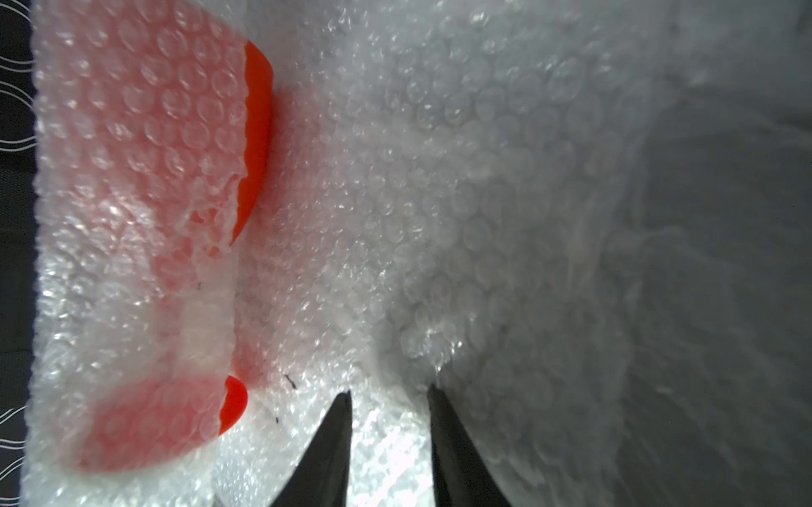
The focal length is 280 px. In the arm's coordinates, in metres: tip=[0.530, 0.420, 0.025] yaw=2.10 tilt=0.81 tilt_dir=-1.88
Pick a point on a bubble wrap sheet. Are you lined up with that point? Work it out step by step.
Bubble wrap sheet: pixel (463, 117)
Spot straight below the gripper: (411, 402)
Gap right in the picture ≈ 0.024 m
Gap up in the picture ≈ 0.091 m
Picture right, in the arm's axes = (cos(yaw), sin(yaw)) = (cos(2.10), sin(2.10)) = (-0.505, 0.863)
Picture up, in the arm's axes = (-sin(yaw), cos(yaw)) = (-0.863, -0.505)
Move = gap right · picture right + gap up · picture up = 0.024 · (-0.505, 0.863) + 0.091 · (-0.863, -0.505) = (-0.091, -0.025) m
Goal = tip + move = (0.530, 0.420) + (-0.091, -0.025) = (0.439, 0.395) m
Length of the move = √((-0.091)² + (-0.025)²) = 0.094 m
Lined up (within 0.02 m)? 0.094 ≥ 0.02, so no
